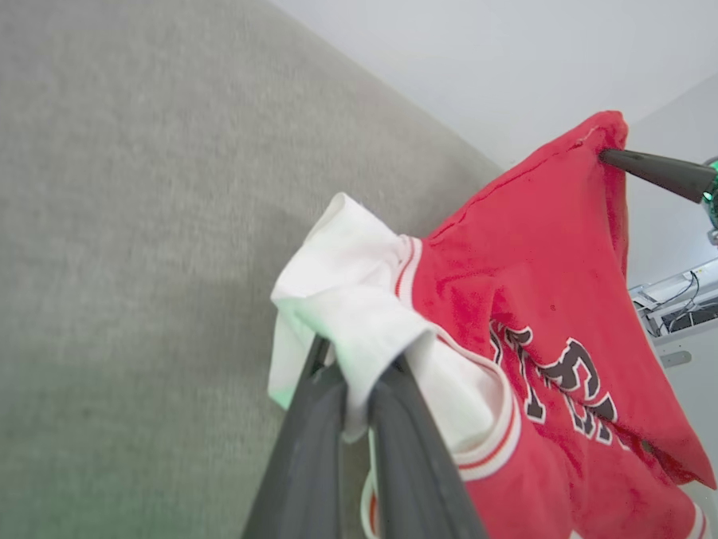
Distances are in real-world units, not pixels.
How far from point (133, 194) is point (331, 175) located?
11.2 cm

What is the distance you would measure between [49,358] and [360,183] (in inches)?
7.20

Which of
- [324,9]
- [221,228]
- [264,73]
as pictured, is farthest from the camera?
[324,9]

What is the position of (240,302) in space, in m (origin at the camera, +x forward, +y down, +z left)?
(0.158, 0.013, 0.047)

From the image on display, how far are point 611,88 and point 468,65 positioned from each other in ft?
0.81

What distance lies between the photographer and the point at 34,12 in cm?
16.4

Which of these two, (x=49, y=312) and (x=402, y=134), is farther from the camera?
(x=402, y=134)

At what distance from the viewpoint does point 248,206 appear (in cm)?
18.3

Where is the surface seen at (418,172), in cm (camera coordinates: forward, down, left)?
(31.2, -7.7, -4.8)

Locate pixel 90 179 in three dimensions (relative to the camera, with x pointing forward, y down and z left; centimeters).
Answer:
(14.4, -3.4, 9.9)

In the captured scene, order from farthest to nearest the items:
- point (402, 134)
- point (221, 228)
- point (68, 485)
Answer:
point (402, 134)
point (221, 228)
point (68, 485)

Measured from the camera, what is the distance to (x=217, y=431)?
0.431ft

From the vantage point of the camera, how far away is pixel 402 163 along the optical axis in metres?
0.30

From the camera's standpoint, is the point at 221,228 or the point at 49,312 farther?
the point at 221,228

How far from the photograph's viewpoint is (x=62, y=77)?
0.513 feet

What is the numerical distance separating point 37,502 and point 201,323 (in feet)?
0.22

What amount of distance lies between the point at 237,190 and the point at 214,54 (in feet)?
0.32

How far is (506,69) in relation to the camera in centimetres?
56.1

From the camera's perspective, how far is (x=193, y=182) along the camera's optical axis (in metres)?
0.17

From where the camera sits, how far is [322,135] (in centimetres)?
24.8

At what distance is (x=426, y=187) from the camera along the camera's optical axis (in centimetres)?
30.9

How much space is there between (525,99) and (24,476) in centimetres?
69.2

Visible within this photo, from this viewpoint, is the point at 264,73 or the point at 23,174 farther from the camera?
the point at 264,73
